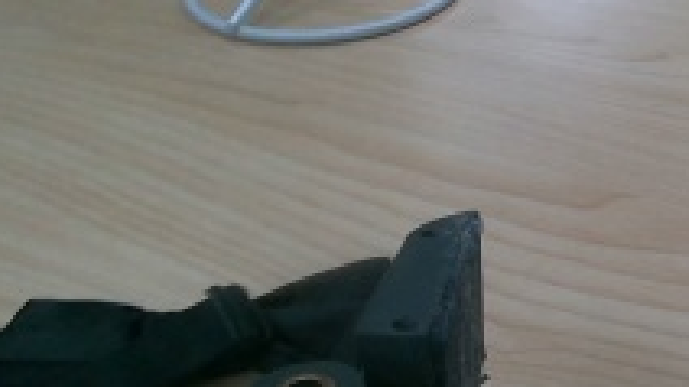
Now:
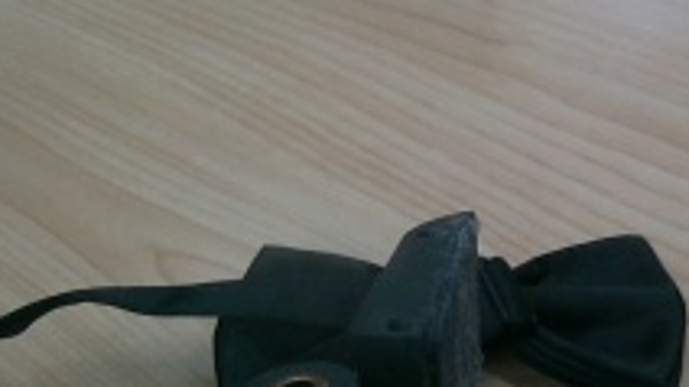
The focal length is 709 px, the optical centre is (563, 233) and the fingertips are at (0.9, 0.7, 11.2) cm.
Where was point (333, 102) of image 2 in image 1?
[126, 169]
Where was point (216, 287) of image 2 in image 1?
out of view
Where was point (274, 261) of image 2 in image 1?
[41, 313]
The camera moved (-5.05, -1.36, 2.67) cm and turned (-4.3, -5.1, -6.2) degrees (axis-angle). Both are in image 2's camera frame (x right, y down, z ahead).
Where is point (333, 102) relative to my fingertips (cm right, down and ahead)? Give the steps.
In image 1: (126, 169)
Lens distortion: small
With the camera's turn undone = (126, 169) rotated by (4.3, 5.1, 6.2) degrees = (216, 77)
Shift in x = 216 − 333 = -117 px
Pixels from centre = 216 − 563 = -347 px
Depth = (focal length × move right − pixels from centre × move ahead) / shift = (709 × (-5.05) − (-347) × 2.67) / (-117) = (-3580.45 − (-926.49)) / (-117) = -2653.96 / (-117) = 22.7 cm
Right of the camera = (x − centre x) × depth / focal length = (333 − 563) × 22.7 / 709 = -7.4 cm
Down from the camera = (y − centre y) × depth / focal length = (102 − 233) × 22.7 / 709 = -4.2 cm
From the fingertips = (right, down, depth) − fingertips = (-7.4, -4.2, 22.7) − (0.9, 0.7, 11.2) = (-8.3, -4.9, 11.5) cm
Between the fingers? no
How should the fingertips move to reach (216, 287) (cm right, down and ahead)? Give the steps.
In image 1: out of view, so can't triangulate
Depth by eye ≈ 15.0 cm
Right of the camera = (x − centre x) × depth / focal length = (216 − 563) × 15.0 / 709 = -7.3 cm
Down from the camera = (y − centre y) × depth / focal length = (287 − 233) × 15.0 / 709 = 1.1 cm
From the fingertips = (right, down, depth) − fingertips = (-7.3, 1.1, 15.0) − (0.9, 0.7, 11.2) = (-8.2, 0.4, 3.8) cm
Between the fingers? no
